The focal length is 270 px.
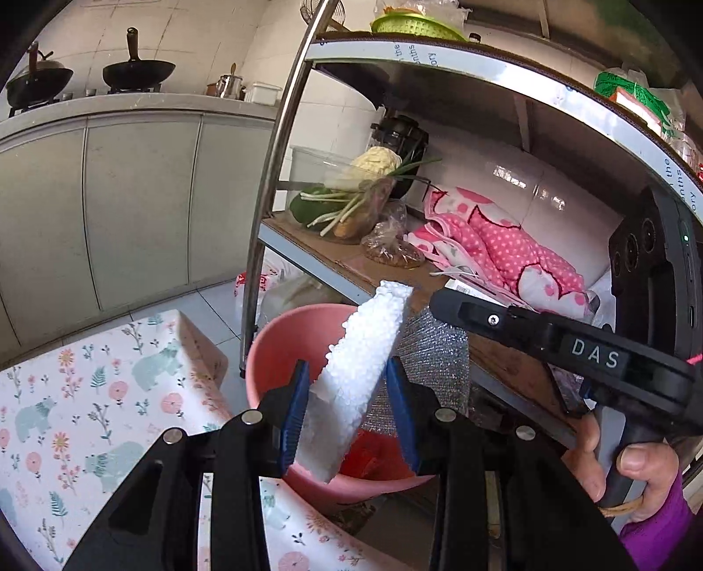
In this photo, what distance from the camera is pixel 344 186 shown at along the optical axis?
432 mm

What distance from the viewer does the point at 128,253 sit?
2.202ft

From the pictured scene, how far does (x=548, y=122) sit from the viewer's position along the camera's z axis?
0.999 ft

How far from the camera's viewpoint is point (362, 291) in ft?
1.372

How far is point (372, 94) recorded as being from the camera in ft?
1.821

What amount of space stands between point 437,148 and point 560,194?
13.92 inches

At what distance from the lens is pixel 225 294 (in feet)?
3.549

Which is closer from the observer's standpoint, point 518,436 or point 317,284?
point 518,436

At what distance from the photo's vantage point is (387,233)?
489 millimetres

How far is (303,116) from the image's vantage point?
0.865 m

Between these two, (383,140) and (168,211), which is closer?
(383,140)

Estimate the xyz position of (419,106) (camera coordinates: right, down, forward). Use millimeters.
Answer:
(199, -545, 610)

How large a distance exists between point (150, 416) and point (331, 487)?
6.50 inches

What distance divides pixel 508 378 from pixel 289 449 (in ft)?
1.107

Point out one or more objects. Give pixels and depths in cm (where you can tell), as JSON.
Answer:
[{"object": "round pink plastic bucket", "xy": [281, 347], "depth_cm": 28.1}, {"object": "metal shelf rack", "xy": [273, 185], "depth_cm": 49.7}, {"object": "floral-cloth bench", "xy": [88, 395]}]

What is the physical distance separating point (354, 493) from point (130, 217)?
0.918m

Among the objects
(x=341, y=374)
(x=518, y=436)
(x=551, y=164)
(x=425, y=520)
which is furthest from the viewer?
(x=551, y=164)

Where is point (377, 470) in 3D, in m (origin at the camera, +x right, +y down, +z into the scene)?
(0.036, 0.220, 0.296)
